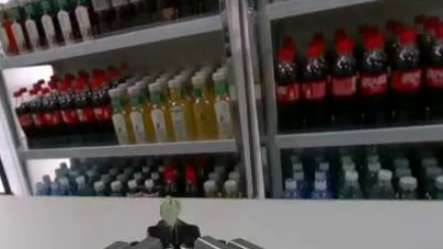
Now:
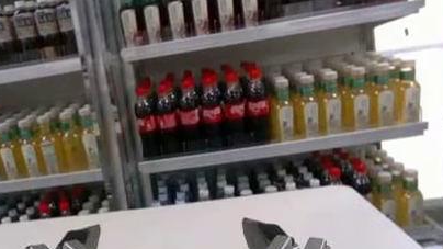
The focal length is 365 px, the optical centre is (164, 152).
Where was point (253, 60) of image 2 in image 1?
[437, 14]
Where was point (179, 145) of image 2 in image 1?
[326, 118]
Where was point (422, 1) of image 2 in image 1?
out of view
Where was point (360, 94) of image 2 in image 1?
out of view
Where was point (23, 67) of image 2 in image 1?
[157, 27]
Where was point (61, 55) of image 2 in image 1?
[197, 13]
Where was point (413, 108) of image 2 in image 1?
out of view
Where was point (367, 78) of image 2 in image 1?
out of view
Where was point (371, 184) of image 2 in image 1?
out of view
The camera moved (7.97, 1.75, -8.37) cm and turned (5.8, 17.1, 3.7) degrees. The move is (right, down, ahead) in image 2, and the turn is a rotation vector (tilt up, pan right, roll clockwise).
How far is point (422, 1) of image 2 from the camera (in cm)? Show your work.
Match in image 1: out of view, so can't triangulate
Depth by eye ≈ 100.4 cm
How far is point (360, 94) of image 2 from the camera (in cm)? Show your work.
Match in image 1: out of view, so can't triangulate
Depth by eye ≈ 106.8 cm
